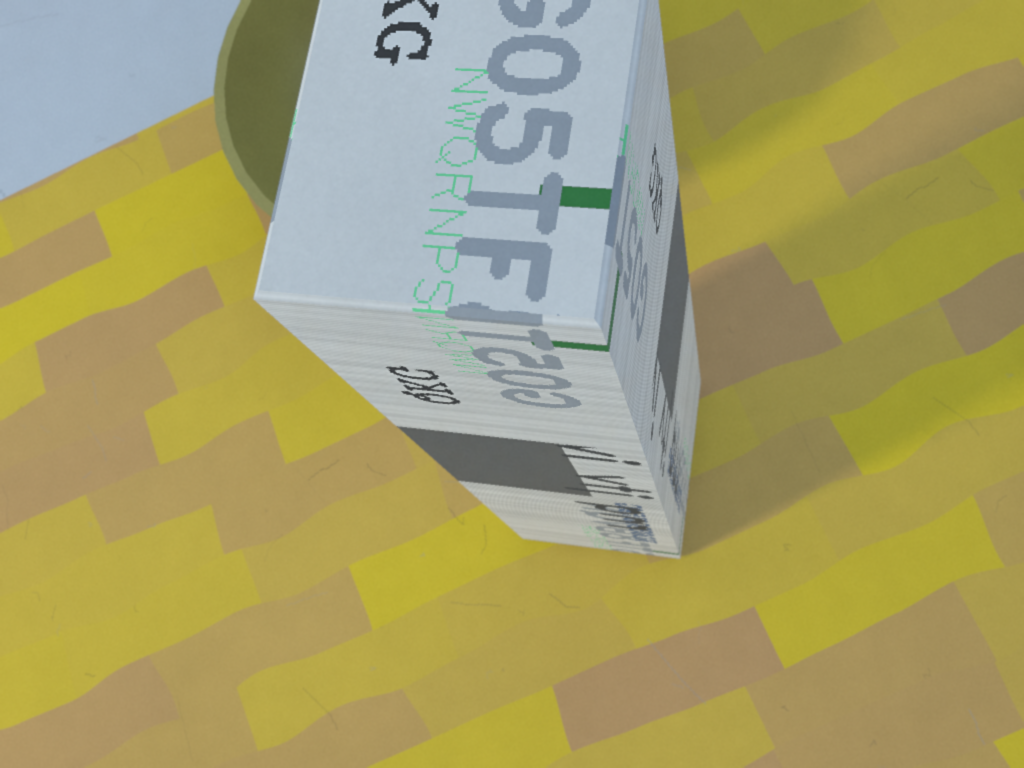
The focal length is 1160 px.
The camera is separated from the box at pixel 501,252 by five inches.
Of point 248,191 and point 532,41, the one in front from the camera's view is point 532,41.
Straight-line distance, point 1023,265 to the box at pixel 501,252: eight inches.
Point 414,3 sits five inches from the camera.
